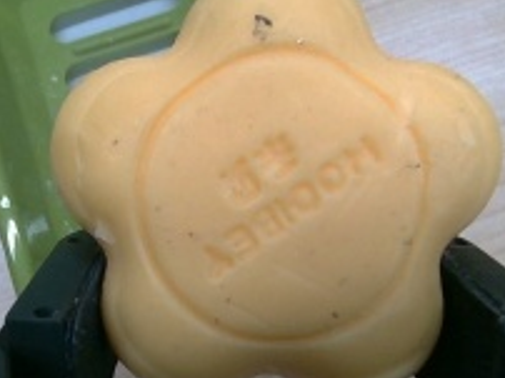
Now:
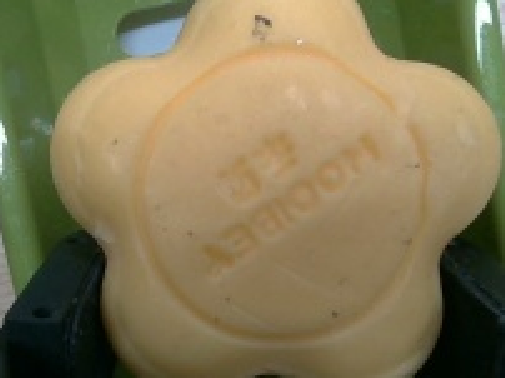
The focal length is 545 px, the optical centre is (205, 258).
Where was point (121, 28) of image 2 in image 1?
[52, 29]
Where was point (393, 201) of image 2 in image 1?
moved
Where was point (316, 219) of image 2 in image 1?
moved
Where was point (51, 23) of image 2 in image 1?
[4, 21]
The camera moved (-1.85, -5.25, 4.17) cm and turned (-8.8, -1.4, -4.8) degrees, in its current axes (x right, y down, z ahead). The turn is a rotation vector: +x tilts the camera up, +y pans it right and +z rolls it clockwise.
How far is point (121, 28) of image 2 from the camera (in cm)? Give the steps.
Match in image 1: (52, 29)
Lens distortion: small
Without the rotation = (52, 29) rotated by (8.8, 1.4, 4.8) degrees = (79, -88)
Shift in y = -88 - 28 = -116 px
Pixels from centre = -88 - 258 = -346 px
Depth = (focal length * move down - pixels from centre * move ahead) / shift = (545 * (-5.25) - (-346) * 4.17) / (-116) = (-2861.25 - (-1442.82)) / (-116) = -1418.43 / (-116) = 12.2 cm
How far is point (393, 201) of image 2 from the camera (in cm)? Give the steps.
Match in image 1: it moved, so can't triangulate
Estimated depth ~ 6.4 cm
